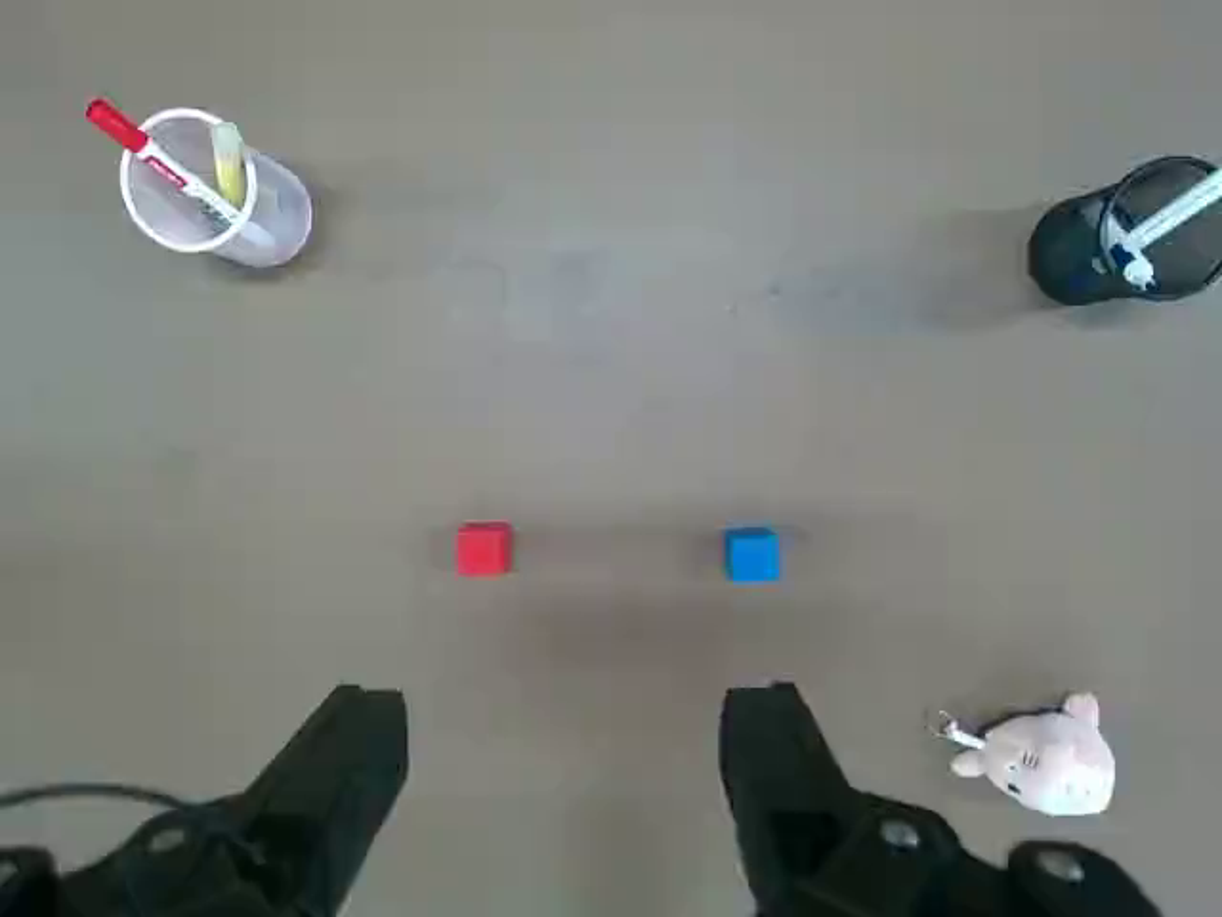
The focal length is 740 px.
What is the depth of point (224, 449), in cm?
59.9
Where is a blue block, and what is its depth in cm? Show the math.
Location: (753, 549)
Opposite edges: (726, 554), (779, 554)
Size in the image = 779 - 726 = 53 px
Physical size ≈ 4.1 cm
Depth = focal length × physical size / size in the image = 740 × 4.1 / 53 = 57.2 cm
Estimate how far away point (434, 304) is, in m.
0.583
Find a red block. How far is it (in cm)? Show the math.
Location: (485, 543)
Opposite edges: (457, 549), (510, 549)
Size in the image = 510 - 457 = 53 px
Physical size ≈ 4.1 cm
Depth = focal length × physical size / size in the image = 740 × 4.1 / 53 = 57.2 cm
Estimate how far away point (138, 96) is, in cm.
56.9
